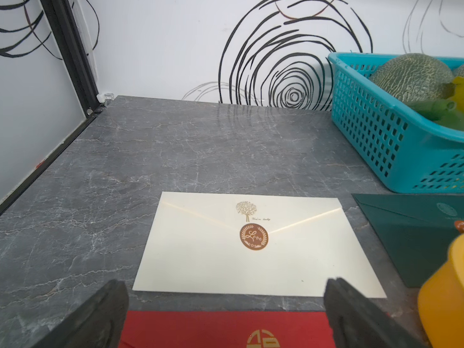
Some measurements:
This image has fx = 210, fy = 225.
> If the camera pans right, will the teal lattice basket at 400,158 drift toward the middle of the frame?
Yes.
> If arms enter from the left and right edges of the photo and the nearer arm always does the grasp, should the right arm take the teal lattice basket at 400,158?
Yes.
